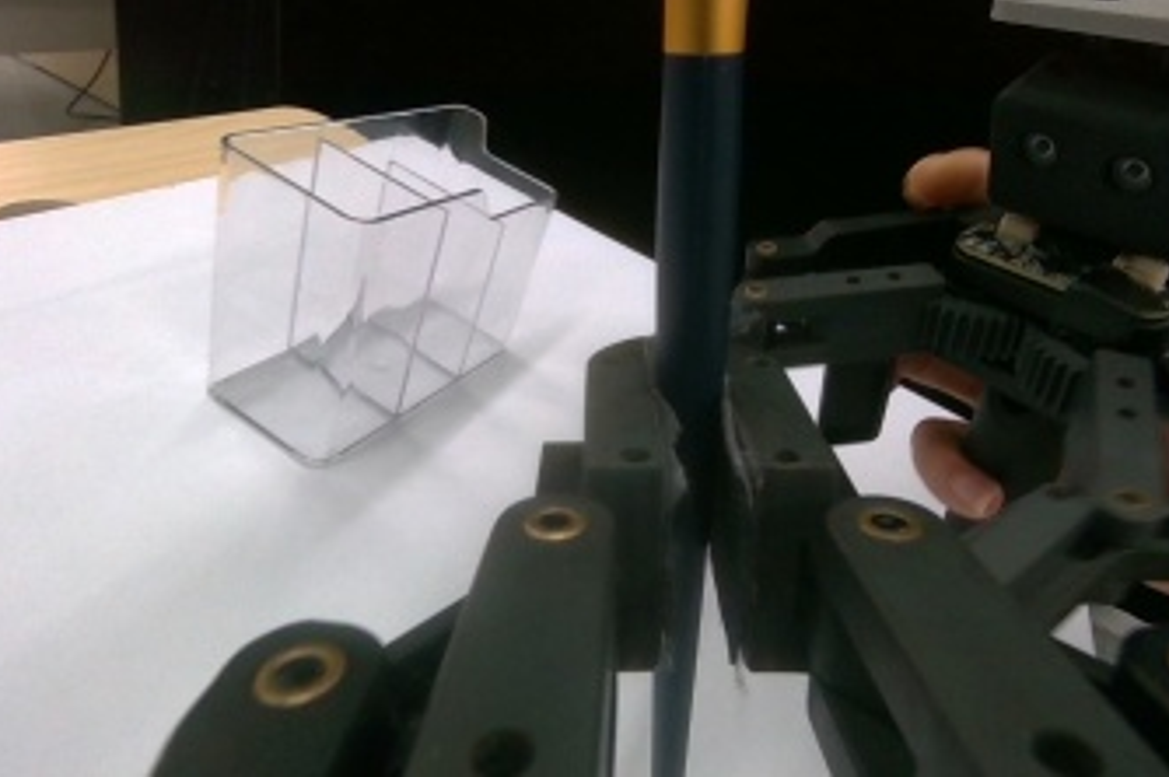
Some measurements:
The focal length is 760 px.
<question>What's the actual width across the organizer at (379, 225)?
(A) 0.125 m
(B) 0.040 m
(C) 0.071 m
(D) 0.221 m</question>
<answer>(A)</answer>
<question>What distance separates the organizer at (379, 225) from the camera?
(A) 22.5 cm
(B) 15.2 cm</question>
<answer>(A)</answer>
